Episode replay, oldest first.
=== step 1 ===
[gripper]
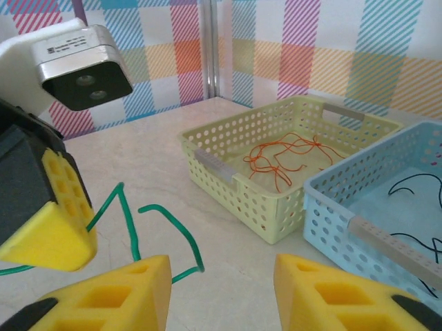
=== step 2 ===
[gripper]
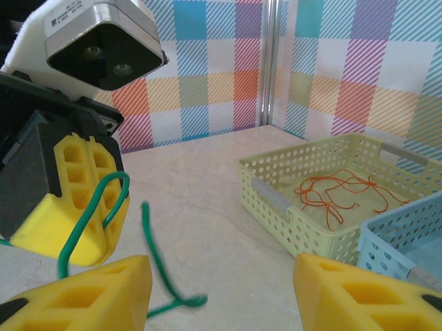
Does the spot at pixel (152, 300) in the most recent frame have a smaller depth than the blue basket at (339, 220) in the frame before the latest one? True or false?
False
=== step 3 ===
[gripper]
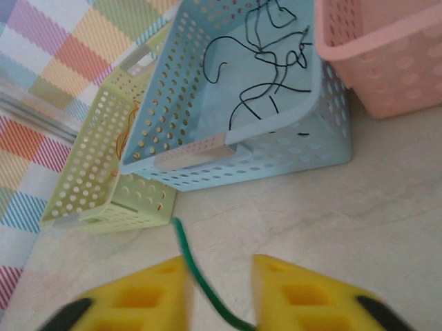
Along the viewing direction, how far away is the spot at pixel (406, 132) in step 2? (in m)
0.528 meters
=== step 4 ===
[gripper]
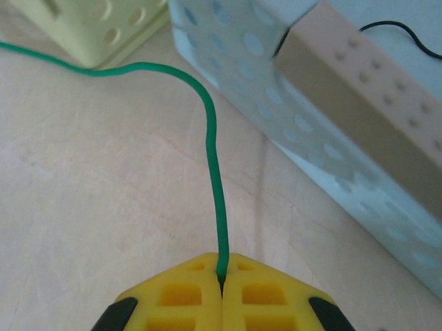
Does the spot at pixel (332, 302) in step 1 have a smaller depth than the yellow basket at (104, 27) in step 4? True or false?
True
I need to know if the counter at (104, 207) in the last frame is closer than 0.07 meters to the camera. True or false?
False
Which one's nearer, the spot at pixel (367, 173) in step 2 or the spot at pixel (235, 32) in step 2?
The spot at pixel (367, 173) in step 2
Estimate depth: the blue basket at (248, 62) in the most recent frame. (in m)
0.089 meters
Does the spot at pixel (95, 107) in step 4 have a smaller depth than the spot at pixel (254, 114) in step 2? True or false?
True
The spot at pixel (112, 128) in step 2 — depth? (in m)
0.197 meters
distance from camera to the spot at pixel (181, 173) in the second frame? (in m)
0.574 meters
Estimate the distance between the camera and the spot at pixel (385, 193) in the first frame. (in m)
0.392 meters
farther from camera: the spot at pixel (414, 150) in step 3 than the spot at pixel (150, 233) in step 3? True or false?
False
